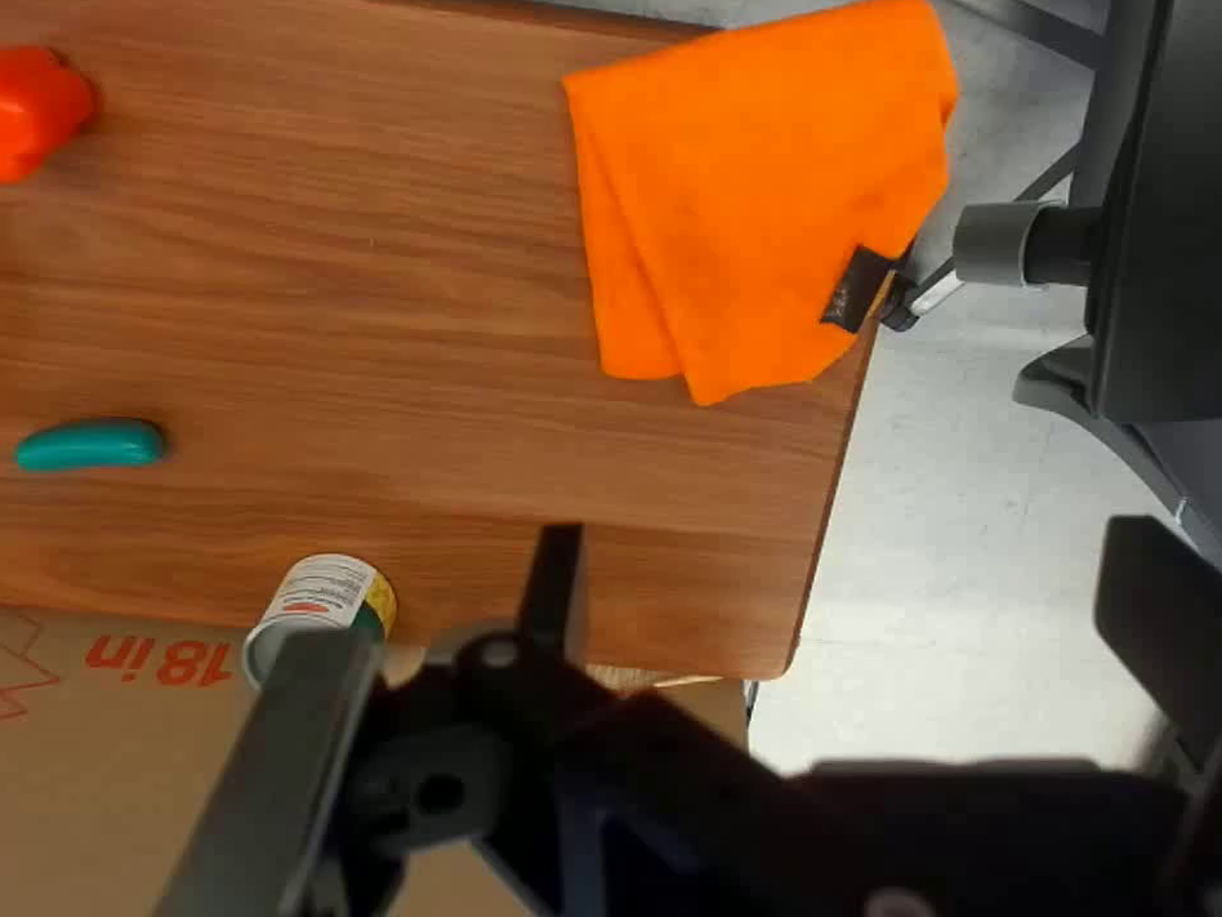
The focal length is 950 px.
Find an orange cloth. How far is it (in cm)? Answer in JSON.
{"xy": [761, 154], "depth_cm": 41.3}
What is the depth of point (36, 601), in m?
0.534
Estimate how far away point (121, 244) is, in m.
0.435
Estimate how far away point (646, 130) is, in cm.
40.7
